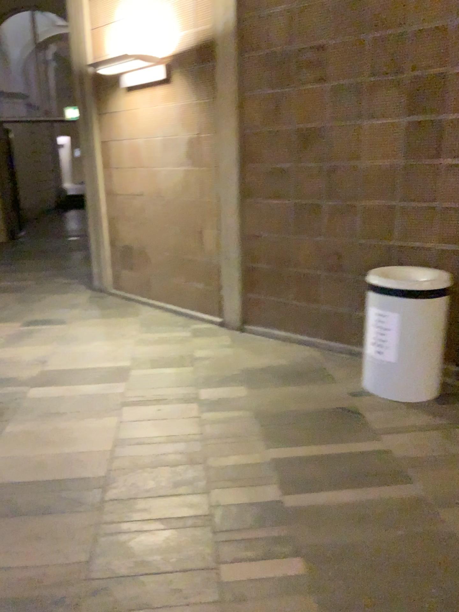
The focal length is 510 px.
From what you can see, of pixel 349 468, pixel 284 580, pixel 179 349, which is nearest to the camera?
pixel 284 580

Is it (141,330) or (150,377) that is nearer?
(150,377)

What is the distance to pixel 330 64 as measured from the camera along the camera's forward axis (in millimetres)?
3311

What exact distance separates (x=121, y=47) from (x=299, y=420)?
142 inches

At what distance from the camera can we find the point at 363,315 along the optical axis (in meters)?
3.42

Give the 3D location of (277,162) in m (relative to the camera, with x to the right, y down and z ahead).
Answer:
(0.35, -0.99, 3.68)

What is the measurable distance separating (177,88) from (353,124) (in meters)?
1.60

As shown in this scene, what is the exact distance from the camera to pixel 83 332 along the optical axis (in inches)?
172

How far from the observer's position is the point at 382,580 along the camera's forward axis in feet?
5.66

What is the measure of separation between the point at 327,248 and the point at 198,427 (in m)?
1.59

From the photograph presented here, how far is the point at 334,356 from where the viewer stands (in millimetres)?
3721

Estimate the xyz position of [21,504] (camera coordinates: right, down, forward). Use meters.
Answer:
(-0.87, 0.87, 2.15)

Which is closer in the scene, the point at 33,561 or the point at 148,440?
the point at 33,561

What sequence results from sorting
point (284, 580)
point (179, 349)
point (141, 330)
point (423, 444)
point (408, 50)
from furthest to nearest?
1. point (141, 330)
2. point (179, 349)
3. point (408, 50)
4. point (423, 444)
5. point (284, 580)

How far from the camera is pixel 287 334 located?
13.0ft

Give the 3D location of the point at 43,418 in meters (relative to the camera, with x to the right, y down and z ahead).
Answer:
(-1.06, 0.68, 2.90)

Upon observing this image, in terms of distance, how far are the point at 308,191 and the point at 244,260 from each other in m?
0.77

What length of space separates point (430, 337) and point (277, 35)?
7.39 feet

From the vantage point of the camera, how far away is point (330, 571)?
1.77 meters

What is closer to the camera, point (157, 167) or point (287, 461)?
point (287, 461)

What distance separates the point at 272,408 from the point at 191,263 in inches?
70.9

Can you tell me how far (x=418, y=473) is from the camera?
2.32m

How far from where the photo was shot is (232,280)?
4121 millimetres
